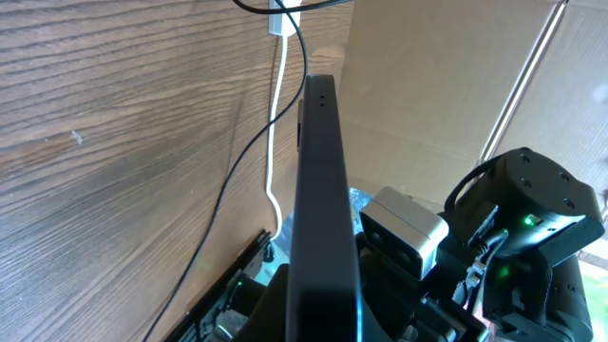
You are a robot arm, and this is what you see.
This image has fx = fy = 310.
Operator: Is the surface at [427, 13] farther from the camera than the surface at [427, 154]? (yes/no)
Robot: No
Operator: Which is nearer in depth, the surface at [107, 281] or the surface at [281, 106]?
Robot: surface at [107, 281]
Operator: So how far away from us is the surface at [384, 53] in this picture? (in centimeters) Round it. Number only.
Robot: 81
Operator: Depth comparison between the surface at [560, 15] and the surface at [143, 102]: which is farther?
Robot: surface at [560, 15]
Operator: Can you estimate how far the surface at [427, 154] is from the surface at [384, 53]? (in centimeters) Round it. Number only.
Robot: 31
